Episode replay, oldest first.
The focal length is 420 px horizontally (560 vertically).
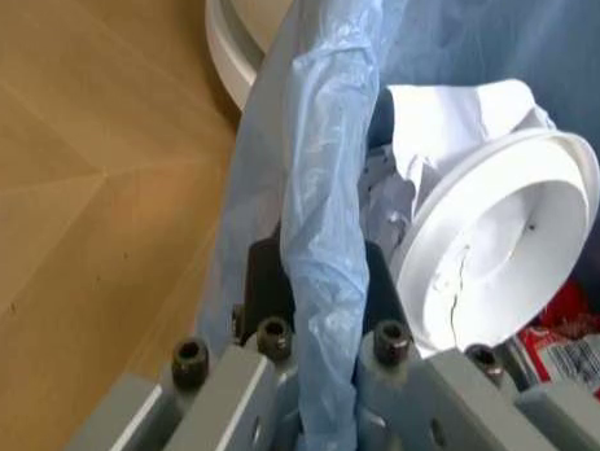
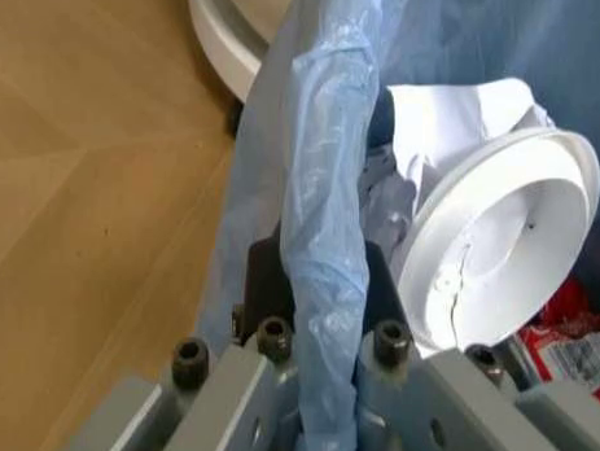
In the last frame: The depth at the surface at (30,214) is 0.45 meters.
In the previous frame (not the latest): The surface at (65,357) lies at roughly 0.43 meters from the camera.
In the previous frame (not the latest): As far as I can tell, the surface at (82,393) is 0.42 meters from the camera.
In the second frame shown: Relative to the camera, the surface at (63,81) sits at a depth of 0.52 meters.
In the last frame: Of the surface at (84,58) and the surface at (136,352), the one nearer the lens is the surface at (136,352).
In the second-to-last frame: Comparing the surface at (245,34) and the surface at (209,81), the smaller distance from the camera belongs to the surface at (245,34).
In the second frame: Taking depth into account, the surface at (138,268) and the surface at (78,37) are 0.27 meters apart.
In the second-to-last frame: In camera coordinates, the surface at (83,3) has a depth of 0.59 meters.
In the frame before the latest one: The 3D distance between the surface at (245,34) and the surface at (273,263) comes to 0.40 meters.
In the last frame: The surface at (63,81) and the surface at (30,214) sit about 0.14 meters from each other.
